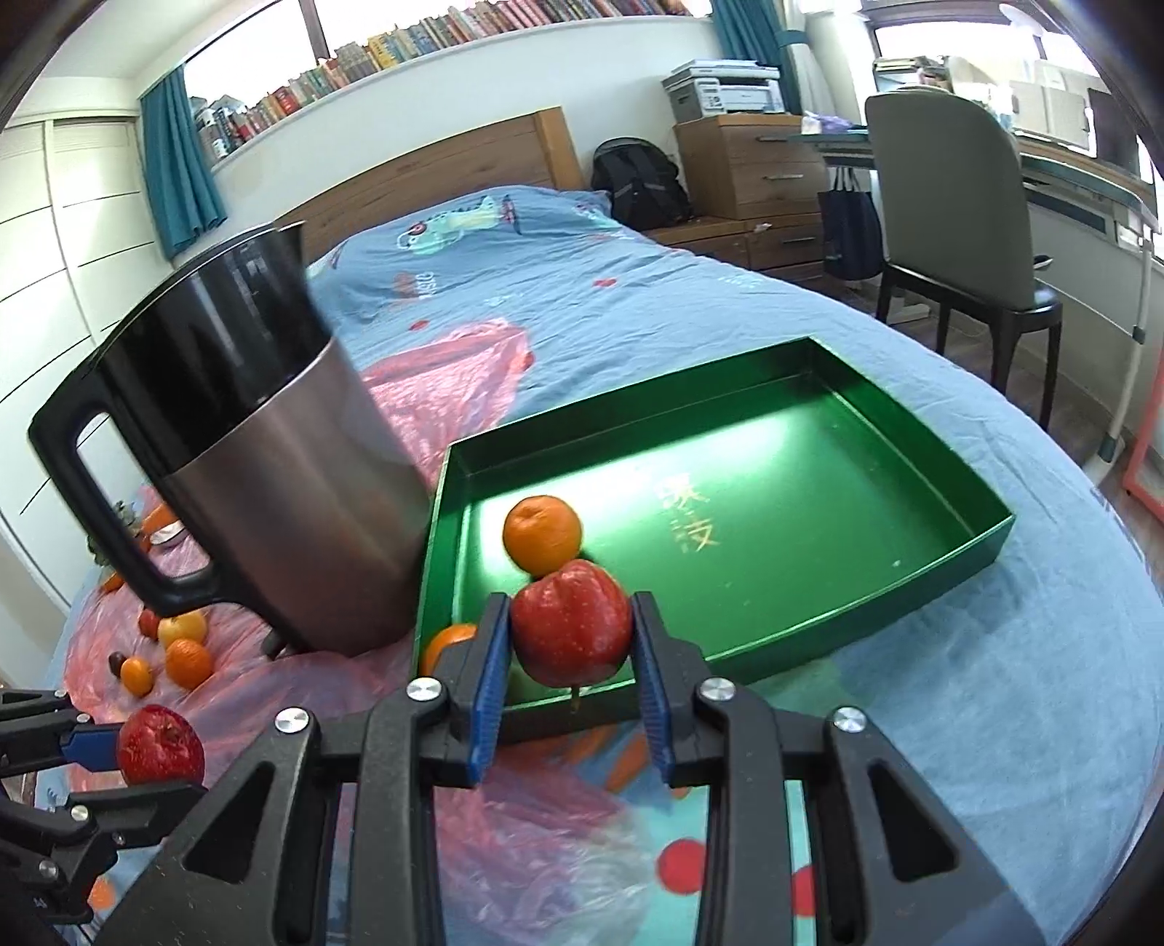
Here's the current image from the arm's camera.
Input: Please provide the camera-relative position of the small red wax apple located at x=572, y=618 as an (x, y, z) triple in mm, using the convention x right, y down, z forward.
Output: (1, 30, 101)
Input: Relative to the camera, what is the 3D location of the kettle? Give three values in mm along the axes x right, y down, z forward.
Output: (-148, -45, 146)
